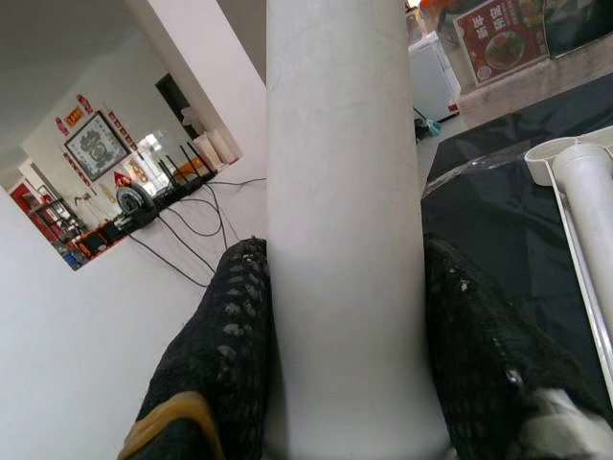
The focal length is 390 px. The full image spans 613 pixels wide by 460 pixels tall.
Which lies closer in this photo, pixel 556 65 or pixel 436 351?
pixel 436 351

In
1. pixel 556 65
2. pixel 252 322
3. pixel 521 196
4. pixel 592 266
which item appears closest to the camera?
pixel 252 322

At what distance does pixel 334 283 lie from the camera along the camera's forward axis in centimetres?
7.4

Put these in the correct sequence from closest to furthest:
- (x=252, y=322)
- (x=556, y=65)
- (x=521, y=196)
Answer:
(x=252, y=322) → (x=521, y=196) → (x=556, y=65)

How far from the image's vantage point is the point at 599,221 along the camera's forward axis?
0.943 feet

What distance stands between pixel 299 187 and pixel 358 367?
0.037m

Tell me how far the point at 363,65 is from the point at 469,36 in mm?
1093

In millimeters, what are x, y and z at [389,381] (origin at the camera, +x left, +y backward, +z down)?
(-16, -74, 31)

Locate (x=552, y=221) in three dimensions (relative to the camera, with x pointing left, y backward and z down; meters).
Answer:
(-0.245, -0.380, -0.001)

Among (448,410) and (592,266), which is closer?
(448,410)

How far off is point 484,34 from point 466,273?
3.607ft

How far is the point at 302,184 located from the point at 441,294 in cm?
3.5

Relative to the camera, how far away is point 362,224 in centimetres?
7.4

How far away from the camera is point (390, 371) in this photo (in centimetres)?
7.4

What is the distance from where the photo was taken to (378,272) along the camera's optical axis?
2.92 inches

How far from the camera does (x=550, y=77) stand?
0.923 meters

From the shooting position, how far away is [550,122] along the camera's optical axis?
1.940 ft

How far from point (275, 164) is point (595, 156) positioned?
397 mm

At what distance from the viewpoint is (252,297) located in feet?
0.241

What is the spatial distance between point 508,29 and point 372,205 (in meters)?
1.096

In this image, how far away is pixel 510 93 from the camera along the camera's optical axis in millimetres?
977

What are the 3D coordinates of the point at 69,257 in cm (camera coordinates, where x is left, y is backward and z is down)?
(68.0, -111.4, 9.9)
